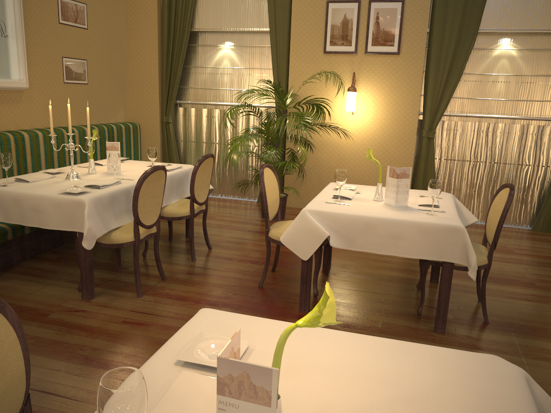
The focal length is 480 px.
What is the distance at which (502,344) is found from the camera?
302cm

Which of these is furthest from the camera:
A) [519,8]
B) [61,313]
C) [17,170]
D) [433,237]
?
[519,8]

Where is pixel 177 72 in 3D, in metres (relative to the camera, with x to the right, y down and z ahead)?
(-1.34, -1.84, 6.57)

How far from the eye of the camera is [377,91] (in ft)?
19.3

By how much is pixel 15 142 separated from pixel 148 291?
2.33m

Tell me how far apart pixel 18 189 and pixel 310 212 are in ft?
6.88

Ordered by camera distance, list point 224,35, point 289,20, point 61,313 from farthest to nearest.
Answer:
point 224,35 > point 289,20 > point 61,313

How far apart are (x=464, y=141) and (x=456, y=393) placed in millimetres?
5196

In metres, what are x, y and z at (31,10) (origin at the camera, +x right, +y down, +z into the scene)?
(-2.55, -2.05, 4.98)

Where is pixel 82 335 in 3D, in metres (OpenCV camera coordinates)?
(-1.19, 0.79, 2.92)

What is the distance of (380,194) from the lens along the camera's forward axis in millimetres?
3489

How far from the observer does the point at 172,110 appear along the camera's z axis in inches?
267

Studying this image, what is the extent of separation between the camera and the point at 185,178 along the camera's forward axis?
4592mm

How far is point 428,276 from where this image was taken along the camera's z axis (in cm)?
414

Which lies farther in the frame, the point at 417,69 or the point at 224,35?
the point at 224,35

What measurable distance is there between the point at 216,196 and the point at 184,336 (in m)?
5.58

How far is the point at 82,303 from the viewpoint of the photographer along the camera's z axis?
11.1 ft

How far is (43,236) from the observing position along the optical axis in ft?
14.2

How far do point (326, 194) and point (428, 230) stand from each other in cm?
91

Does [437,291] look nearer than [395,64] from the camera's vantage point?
Yes

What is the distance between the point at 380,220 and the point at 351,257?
1564 millimetres

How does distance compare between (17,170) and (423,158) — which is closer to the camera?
(17,170)

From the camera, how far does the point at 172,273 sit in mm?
3968
